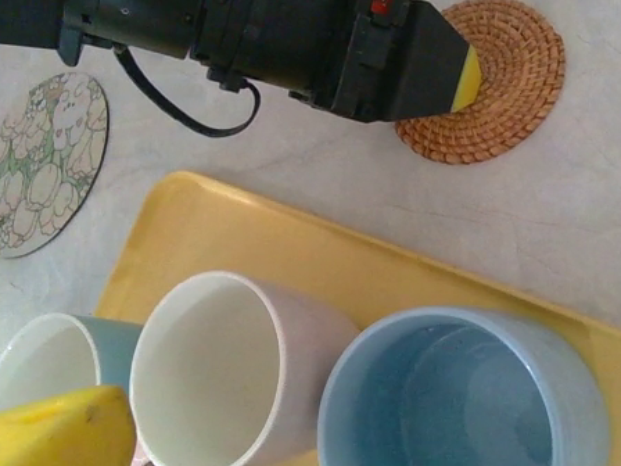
1. Which direction, left or right, would a camera pan that heads toward the woven coaster at <519, 49>?
right
2. Of the two sideways gaps around the pale blue cup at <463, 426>, is the gap to the left border the larger one?
yes
